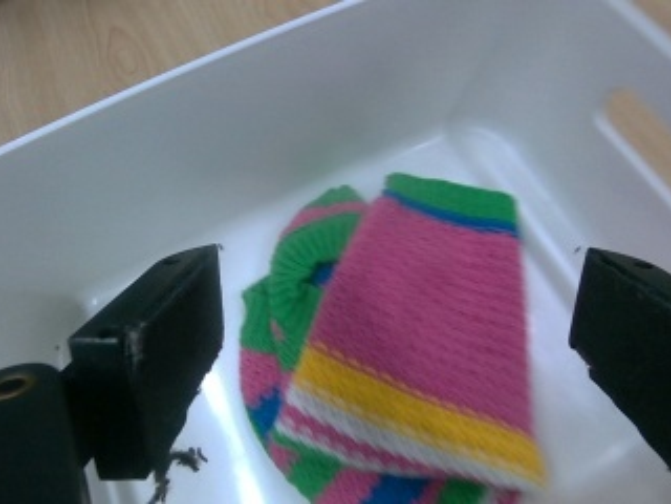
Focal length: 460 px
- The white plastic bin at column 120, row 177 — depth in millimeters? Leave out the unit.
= 187
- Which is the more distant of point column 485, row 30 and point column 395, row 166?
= point column 395, row 166
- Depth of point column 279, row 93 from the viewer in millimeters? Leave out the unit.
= 189
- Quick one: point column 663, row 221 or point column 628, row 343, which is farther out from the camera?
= point column 663, row 221
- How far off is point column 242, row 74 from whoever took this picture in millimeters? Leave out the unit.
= 175
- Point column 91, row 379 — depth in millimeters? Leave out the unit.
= 65
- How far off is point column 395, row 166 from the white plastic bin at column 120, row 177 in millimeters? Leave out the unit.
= 133
